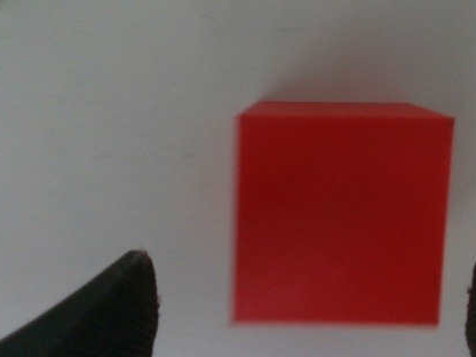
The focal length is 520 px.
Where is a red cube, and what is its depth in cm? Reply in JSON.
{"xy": [343, 163], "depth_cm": 11.4}
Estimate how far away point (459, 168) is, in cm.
16.7
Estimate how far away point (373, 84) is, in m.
0.16
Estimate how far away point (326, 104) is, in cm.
15.8
